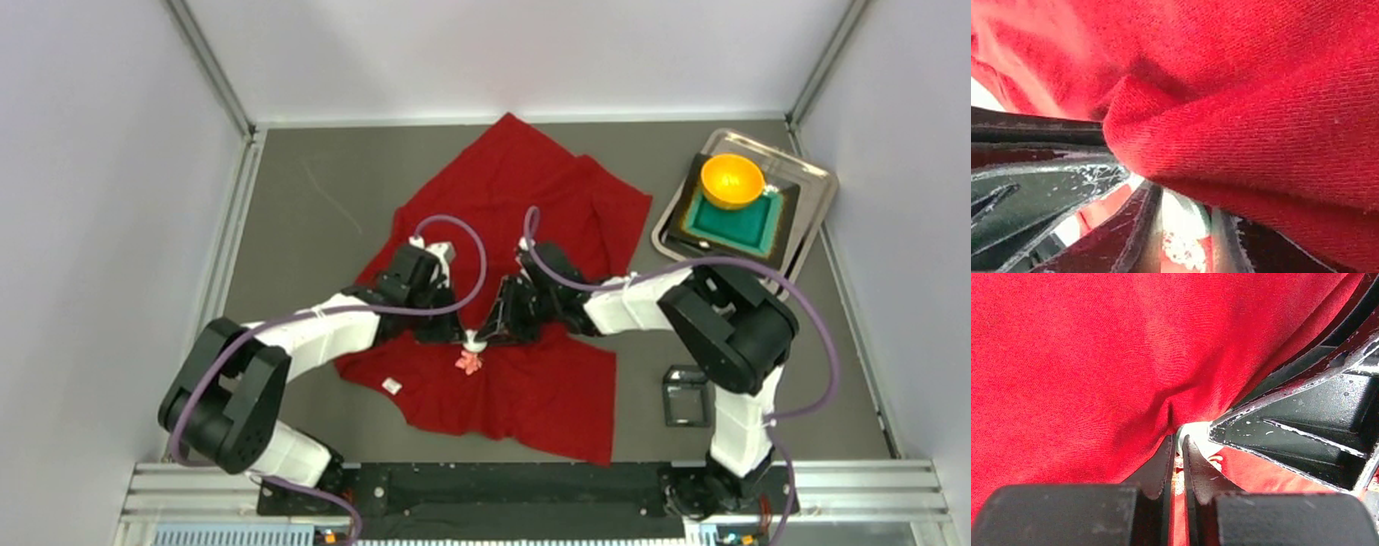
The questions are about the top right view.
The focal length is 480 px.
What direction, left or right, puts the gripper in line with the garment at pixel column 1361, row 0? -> Right
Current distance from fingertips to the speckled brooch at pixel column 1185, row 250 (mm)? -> Approximately 43 mm
